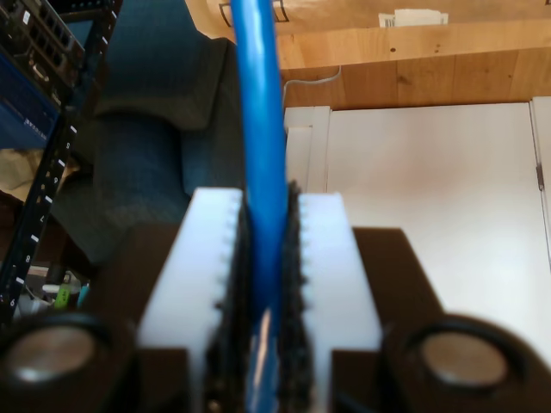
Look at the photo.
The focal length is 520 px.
Operator: When you look at this photo, can you tell me which of the two, the point at (83, 232) or the point at (133, 52), is positioned farther away from the camera that took it?
Robot: the point at (83, 232)
Operator: what depth is the point at (377, 197) at
Robot: approx. 6.4 feet
Operator: Which has the larger distance to the camera, the point at (507, 26) or the point at (383, 197)?
Robot: the point at (383, 197)
